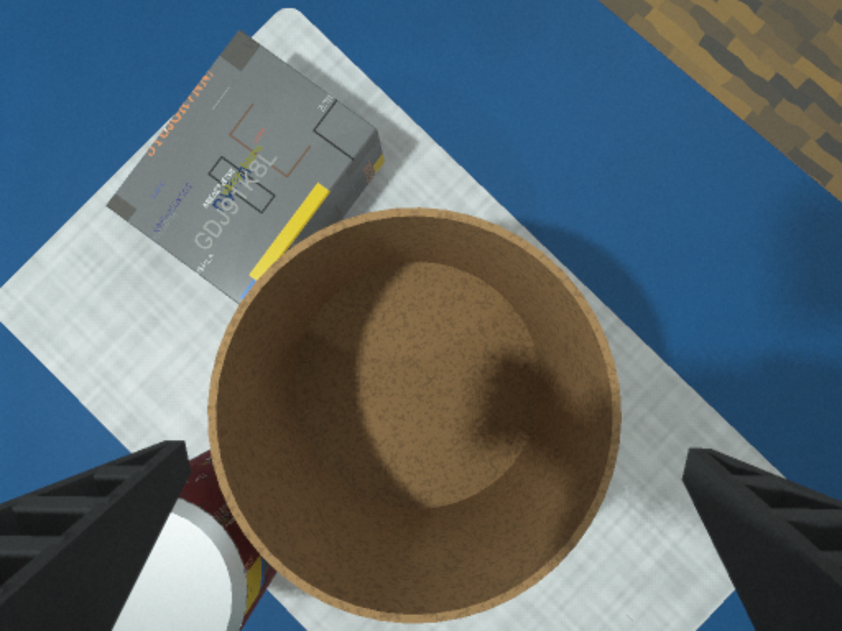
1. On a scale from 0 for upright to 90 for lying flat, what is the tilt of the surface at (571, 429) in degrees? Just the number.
1
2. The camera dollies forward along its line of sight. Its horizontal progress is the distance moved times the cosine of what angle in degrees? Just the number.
88
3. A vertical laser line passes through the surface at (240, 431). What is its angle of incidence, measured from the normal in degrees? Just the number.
89
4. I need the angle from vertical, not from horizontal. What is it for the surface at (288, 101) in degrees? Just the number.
90
